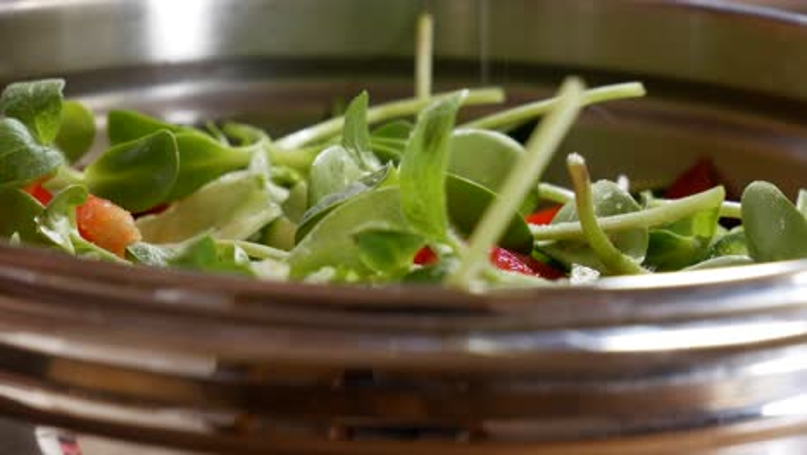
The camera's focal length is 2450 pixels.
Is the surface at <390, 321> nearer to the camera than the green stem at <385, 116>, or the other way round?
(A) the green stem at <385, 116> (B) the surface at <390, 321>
B
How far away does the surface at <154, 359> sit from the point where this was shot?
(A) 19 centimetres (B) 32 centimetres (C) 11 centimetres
B
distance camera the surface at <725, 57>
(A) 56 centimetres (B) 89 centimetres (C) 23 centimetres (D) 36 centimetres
A
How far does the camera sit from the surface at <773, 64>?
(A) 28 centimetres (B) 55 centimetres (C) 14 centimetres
B
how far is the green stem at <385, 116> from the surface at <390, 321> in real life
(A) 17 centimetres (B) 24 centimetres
B
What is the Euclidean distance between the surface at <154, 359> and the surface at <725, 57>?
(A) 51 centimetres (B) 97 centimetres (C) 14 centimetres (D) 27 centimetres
D
